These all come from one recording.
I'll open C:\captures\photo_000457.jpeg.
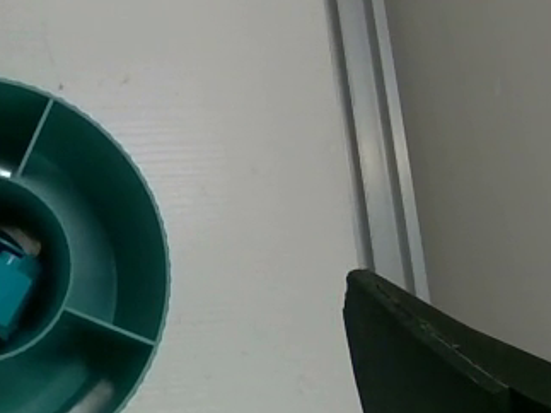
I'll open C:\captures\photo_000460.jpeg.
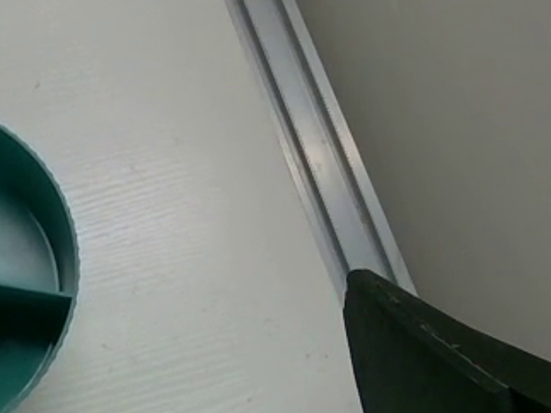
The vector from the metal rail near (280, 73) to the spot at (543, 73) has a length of 17.2 cm.
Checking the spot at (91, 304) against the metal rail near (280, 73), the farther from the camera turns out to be the metal rail near (280, 73).
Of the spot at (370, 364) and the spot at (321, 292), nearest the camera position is the spot at (370, 364).
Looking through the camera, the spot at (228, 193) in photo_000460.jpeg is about 41.2 cm away.
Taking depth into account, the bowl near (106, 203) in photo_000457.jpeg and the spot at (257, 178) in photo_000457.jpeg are 12.3 cm apart.
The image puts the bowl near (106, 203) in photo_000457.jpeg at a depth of 29.4 cm.
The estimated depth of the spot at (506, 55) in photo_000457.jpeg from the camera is 42.6 cm.
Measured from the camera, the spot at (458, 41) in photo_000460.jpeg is 40.2 cm away.
